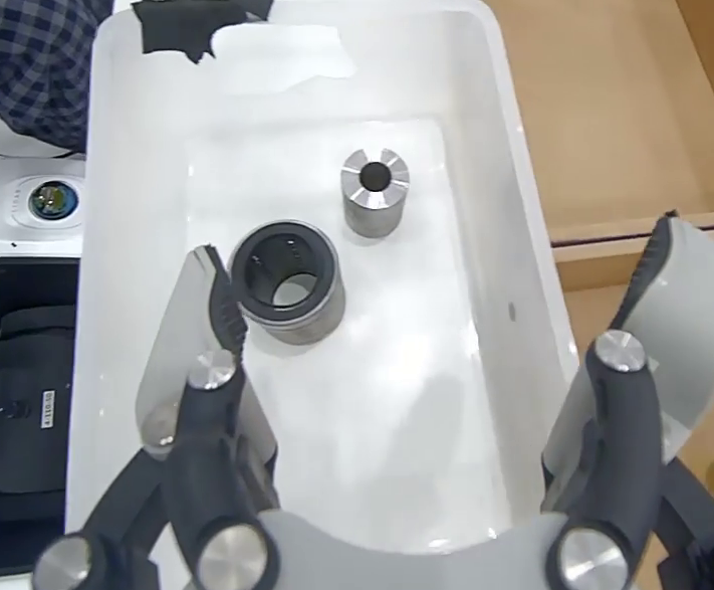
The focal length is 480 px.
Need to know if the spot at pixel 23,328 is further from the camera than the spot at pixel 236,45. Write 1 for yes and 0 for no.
1
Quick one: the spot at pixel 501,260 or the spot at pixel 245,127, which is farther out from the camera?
spot at pixel 245,127
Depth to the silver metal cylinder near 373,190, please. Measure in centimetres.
26.1
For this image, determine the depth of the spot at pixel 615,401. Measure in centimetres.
7.6
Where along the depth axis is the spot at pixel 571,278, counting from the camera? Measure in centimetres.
26.0
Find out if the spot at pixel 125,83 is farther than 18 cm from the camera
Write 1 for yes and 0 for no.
1
